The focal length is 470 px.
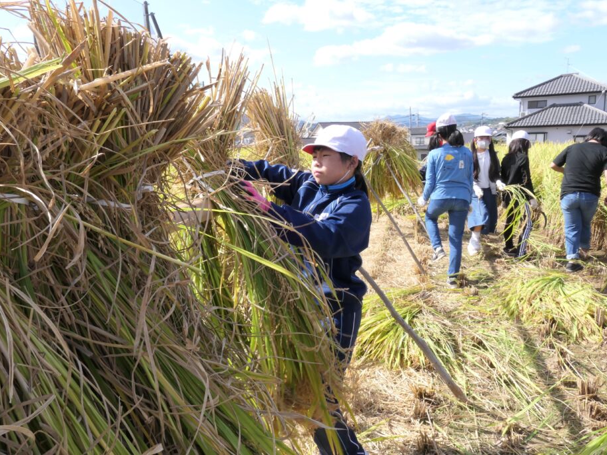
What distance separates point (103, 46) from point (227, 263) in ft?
2.64

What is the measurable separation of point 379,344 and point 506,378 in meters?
0.82

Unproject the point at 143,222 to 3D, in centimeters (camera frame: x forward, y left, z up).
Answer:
(108, 37, 1)

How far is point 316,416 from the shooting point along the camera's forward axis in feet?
5.09

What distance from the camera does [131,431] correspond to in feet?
2.90

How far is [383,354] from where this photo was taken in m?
3.24

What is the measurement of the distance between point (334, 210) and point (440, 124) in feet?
10.5

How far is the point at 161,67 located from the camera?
3.45 ft

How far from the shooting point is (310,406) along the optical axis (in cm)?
153

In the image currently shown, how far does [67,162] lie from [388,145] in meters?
5.75

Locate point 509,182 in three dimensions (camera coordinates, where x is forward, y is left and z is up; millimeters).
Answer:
(5721, -2470, 536)

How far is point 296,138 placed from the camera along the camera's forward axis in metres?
2.73

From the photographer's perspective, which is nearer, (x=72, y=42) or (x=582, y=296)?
(x=72, y=42)

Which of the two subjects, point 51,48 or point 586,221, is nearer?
point 51,48

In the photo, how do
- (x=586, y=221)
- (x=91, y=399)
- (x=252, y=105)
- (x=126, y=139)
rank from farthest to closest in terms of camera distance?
(x=586, y=221)
(x=252, y=105)
(x=126, y=139)
(x=91, y=399)

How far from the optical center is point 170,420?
2.96ft

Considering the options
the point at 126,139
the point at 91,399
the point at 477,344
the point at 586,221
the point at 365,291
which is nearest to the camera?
the point at 91,399

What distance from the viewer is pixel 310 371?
4.88ft

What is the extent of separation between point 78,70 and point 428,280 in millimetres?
4021

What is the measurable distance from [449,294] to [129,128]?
12.0 feet

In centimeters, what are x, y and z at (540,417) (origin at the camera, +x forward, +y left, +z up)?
(267, -133, -106)

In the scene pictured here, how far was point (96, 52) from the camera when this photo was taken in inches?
37.5

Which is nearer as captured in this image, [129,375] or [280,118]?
[129,375]
